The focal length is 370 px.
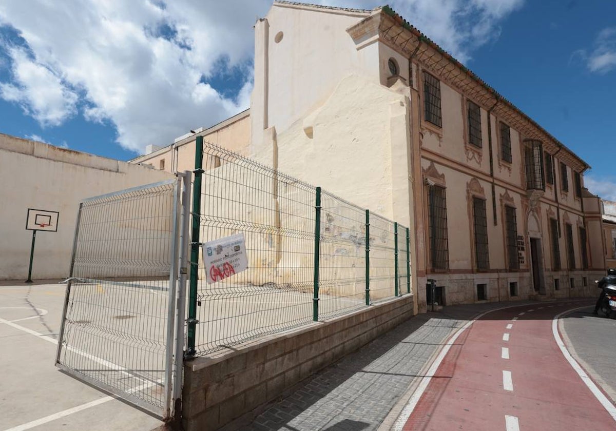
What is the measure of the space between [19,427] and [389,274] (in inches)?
306

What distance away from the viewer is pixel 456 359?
6.27 m

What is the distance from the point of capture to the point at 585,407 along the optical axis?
4395 mm

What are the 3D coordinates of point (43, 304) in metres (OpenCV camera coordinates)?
(-6.49, 2.19, 9.18)

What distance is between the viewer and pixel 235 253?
370cm

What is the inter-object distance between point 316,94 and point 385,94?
11.0ft

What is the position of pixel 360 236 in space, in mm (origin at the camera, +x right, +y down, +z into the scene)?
(1185, 485, 8492)

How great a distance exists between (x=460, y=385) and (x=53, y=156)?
19252 millimetres

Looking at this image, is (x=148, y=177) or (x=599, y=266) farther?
(x=599, y=266)

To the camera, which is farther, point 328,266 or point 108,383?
point 328,266

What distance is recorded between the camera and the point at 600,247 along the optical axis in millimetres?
27438

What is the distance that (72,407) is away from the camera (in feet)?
11.1

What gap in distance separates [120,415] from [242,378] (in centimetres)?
109

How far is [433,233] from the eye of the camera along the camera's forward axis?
1372 cm

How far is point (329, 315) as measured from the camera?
6.04 m

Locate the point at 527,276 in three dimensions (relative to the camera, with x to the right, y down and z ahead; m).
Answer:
(11.21, 3.13, 19.03)

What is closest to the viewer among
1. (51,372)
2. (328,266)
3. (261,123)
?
(51,372)

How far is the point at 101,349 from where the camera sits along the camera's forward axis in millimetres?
5129

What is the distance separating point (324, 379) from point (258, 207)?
243cm

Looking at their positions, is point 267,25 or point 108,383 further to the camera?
point 267,25

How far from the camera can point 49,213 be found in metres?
16.5

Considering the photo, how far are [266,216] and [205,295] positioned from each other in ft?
5.47

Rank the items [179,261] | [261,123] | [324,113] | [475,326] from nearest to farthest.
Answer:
[179,261]
[475,326]
[324,113]
[261,123]
